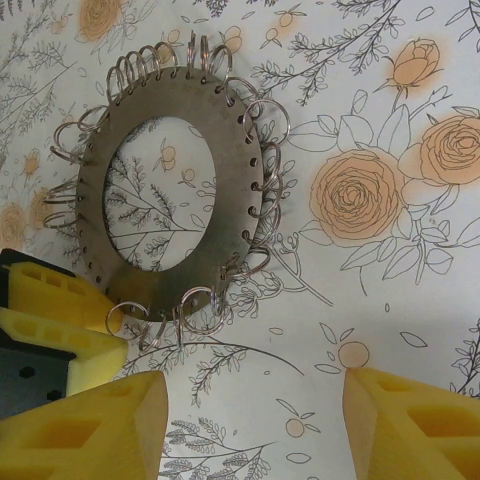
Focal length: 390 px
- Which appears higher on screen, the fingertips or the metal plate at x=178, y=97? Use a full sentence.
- In the image, the metal plate at x=178, y=97 appears higher than the fingertips.
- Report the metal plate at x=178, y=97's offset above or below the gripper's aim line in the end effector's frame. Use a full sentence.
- For the arm to point straight at the metal plate at x=178, y=97, its up/down shift in the gripper frame is 0.052 meters up.
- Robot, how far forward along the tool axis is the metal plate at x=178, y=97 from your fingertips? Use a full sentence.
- Depth-wise, along the approach, the metal plate at x=178, y=97 lies in front of the fingers by 0.155 meters.
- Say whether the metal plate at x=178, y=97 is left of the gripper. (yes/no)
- Yes.
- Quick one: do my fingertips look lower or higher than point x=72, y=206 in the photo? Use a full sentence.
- In the photo, the fingertips appear lower than point x=72, y=206.
